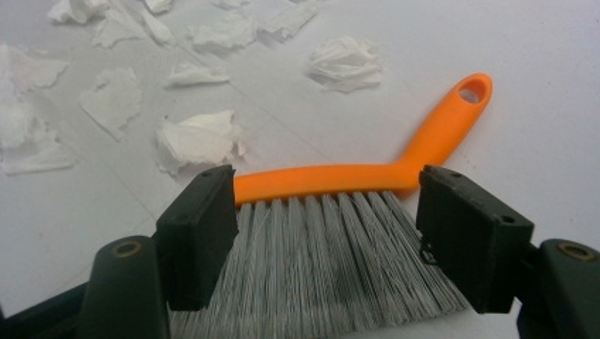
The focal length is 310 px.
Input: Please determine how far apart the surface at (x=597, y=245) and the orange handle seen at (x=425, y=144) are. Round it.
Output: About 4 inches apart.
Input: depth of the surface at (x=597, y=245)
Round it.
Output: Close to 6 inches.
Input: What distance separates the orange handle seen at (x=425, y=144) from the camera? Round it.
Output: Maybe 7 inches.
